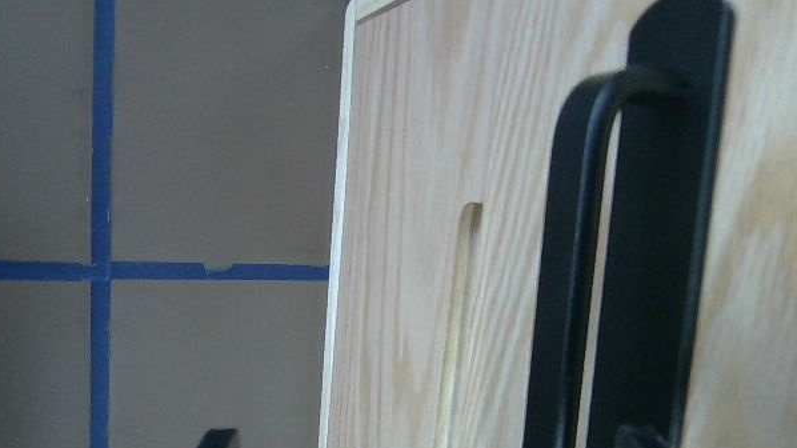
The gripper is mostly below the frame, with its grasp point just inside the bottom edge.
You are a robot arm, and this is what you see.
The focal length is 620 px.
**Question:** Find the depth of the long black handle at (565, 376).
1. 0.069 meters
2. 0.149 meters
3. 0.101 meters
**Answer:** 2

**Question:** What translation, sideways and vertical only, points the jaws at the long black handle at (565, 376)?
1. 0.033 meters to the right, 0.021 meters up
2. 0.033 meters to the left, 0.021 meters up
3. 0.033 meters to the right, 0.021 meters down
4. 0.033 meters to the left, 0.021 meters down
**Answer:** 1

